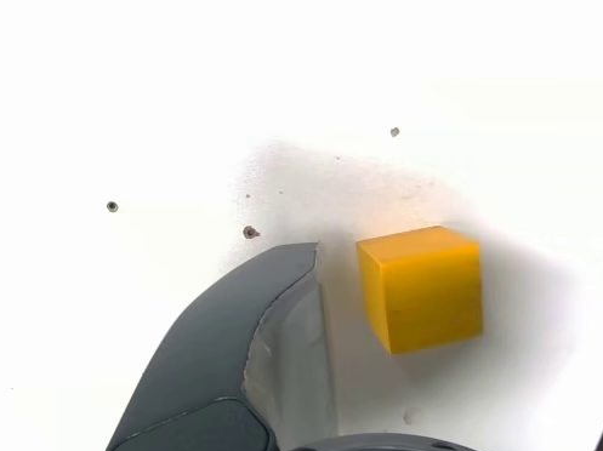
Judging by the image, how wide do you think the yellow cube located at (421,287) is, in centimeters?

approximately 5.0 cm

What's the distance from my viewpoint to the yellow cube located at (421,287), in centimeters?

approximately 18.8 cm

